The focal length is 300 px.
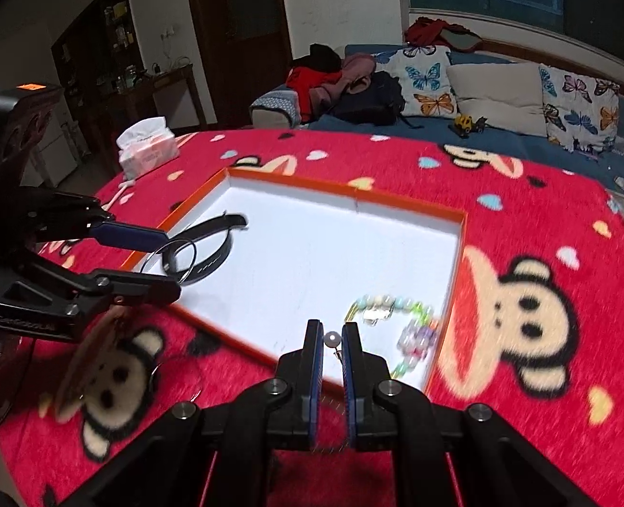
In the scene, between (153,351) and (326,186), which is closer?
(153,351)

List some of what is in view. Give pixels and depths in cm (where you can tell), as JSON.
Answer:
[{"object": "blue sofa", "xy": [495, 135], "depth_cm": 118.5}, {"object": "beaded bracelet", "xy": [409, 331]}, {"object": "tissue pack", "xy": [147, 149], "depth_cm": 48.4}, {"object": "small pearl earring", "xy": [332, 340]}, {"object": "red monkey-print cloth", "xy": [545, 217], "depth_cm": 26.9}]

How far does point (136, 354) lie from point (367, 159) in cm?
37.7

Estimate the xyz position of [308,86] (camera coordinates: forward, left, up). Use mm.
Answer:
(1330, 30, 848)

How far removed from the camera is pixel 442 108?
1345 millimetres

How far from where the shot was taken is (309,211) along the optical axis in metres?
0.330

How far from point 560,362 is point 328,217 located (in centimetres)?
26.9

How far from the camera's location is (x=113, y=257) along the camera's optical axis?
333 millimetres

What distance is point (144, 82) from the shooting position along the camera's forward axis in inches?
74.28

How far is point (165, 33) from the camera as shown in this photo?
193.2 cm

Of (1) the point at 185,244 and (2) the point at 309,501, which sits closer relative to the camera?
(2) the point at 309,501

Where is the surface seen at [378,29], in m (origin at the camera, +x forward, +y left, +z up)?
(1.500, -0.417, 1.489)

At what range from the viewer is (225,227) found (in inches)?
12.75

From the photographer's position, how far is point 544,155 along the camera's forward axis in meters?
1.017

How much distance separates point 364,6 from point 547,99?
1293mm

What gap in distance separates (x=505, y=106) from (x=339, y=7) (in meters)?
1.253

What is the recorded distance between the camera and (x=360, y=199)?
0.306 m
